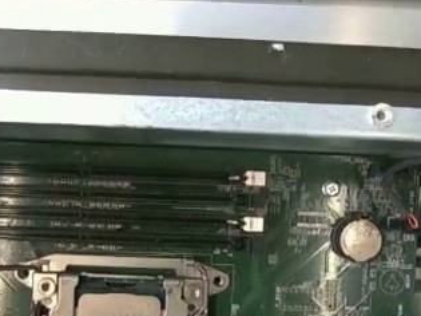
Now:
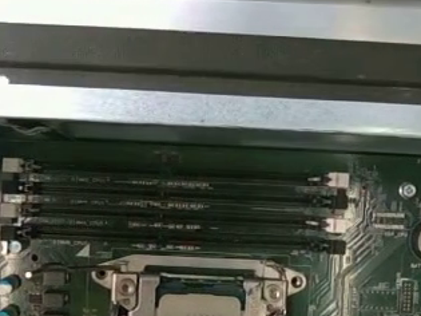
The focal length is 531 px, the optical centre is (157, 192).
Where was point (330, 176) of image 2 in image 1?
[247, 174]
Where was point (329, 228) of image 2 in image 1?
[251, 227]
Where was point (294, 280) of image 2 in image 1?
[217, 279]
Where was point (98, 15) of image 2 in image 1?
[26, 16]
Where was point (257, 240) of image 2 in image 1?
[178, 239]
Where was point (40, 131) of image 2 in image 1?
out of view
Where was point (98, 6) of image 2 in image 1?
[26, 6]
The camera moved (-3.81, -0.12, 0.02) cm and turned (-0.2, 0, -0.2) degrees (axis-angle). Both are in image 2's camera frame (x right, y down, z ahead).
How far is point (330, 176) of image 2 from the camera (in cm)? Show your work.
Same point in image 1: (247, 174)
Lens distortion: small
With the camera's turn undone = (247, 174) rotated by (0.2, 0, 0.2) degrees = (247, 172)
Shift in x = 247 - 330 = -83 px
Pixels from centre = 247 - 157 = 90 px
Depth = (focal length * move right - pixels from centre * move ahead) / shift = (531 * (-3.81) - 90 * 0.02) / (-83) = (-2023.11 - 1.8) / (-83) = -2024.91 / (-83) = 24.4 cm
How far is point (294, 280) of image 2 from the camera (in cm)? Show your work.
Same point in image 1: (217, 279)
Lens distortion: small
With the camera's turn undone = (217, 279) rotated by (0.2, 0, 0.2) degrees = (217, 277)
Shift in x = 217 - 294 = -77 px
Pixels from centre = 217 - 157 = 60 px
Depth = (focal length * move right - pixels from centre * move ahead) / shift = (531 * (-3.81) - 60 * 0.02) / (-77) = (-2023.11 - 1.2) / (-77) = -2024.31 / (-77) = 26.3 cm
